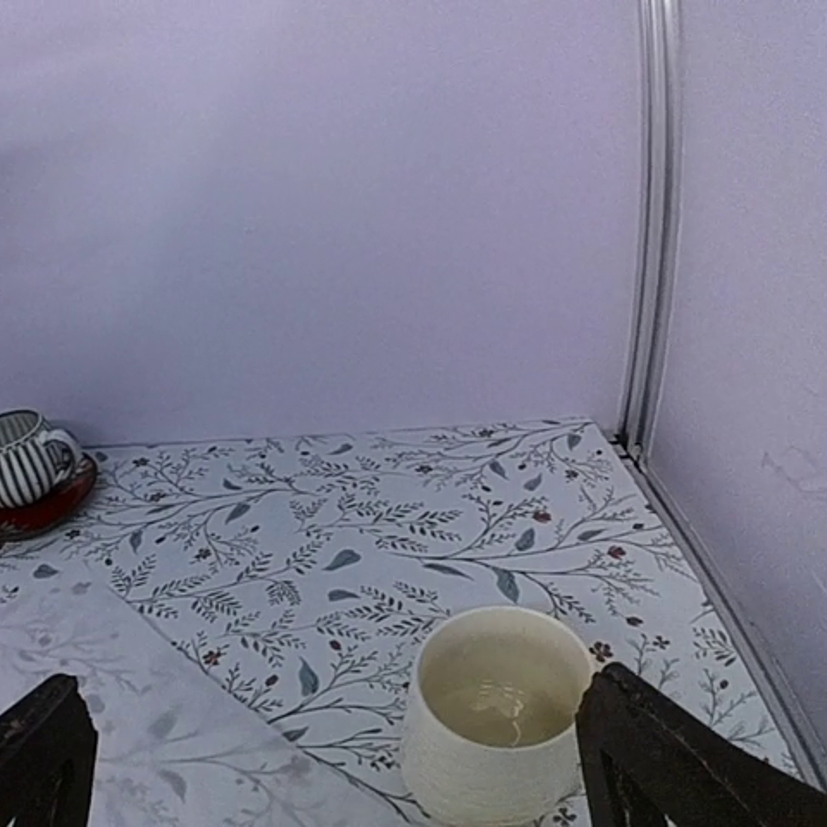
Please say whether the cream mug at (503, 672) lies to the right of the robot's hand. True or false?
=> true
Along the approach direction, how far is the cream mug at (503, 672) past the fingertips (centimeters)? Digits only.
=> 14.6
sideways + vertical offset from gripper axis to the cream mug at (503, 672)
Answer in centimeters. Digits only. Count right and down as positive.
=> (9.9, 17.5)
